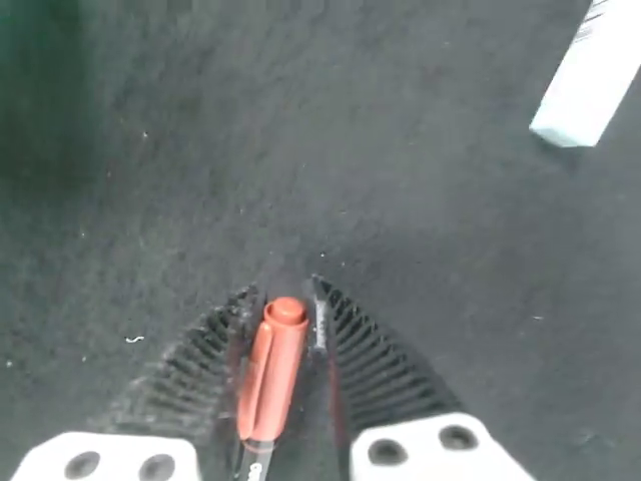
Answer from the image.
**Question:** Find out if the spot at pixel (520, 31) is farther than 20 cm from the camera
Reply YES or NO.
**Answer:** NO.

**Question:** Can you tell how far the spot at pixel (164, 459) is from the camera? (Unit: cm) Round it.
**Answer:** 7 cm.

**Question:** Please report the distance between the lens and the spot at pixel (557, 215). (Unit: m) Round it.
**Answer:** 0.16 m.

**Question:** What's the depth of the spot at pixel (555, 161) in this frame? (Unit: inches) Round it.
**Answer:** 6 in.

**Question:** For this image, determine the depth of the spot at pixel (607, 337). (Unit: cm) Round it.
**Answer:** 17 cm.

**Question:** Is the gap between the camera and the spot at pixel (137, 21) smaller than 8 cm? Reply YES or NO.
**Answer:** NO.

